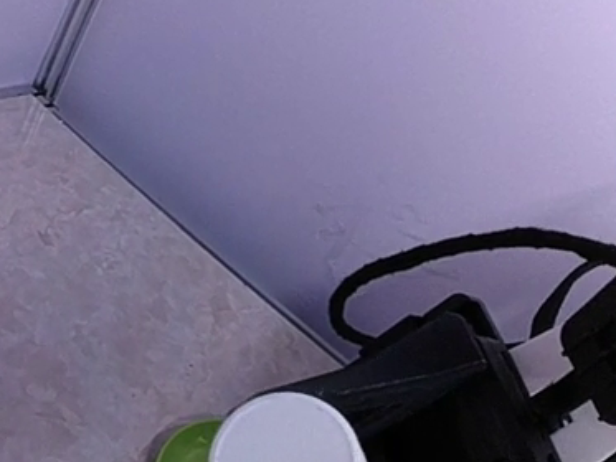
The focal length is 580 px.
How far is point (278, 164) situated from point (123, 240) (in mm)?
219

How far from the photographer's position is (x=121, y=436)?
0.439 metres

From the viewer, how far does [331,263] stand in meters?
0.747

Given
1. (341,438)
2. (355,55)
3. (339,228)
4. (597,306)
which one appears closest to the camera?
(341,438)

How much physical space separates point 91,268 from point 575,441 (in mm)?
504

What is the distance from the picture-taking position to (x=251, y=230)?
774 mm

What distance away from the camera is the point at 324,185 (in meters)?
0.719

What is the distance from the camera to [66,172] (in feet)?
2.164

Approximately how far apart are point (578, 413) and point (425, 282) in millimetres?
544

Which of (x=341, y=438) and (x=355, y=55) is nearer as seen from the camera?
(x=341, y=438)

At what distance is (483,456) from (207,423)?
14.19 inches

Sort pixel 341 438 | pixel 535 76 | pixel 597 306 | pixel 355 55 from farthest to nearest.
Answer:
pixel 355 55 → pixel 535 76 → pixel 597 306 → pixel 341 438

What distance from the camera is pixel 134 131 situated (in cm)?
79.7

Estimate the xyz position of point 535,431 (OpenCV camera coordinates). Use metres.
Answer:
(0.071, 0.062, 0.165)

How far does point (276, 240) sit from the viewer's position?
765mm

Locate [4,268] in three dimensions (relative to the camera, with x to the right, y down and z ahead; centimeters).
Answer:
(-28.3, 3.5, 49.5)

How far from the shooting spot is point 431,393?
0.164m

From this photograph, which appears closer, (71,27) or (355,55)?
(355,55)

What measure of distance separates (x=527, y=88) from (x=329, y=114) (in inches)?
9.24

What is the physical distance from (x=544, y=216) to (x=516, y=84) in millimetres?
153

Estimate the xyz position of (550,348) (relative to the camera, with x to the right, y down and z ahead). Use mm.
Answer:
(81, 39, 180)

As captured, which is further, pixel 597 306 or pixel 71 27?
pixel 71 27

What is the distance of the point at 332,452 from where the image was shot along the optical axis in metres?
0.099
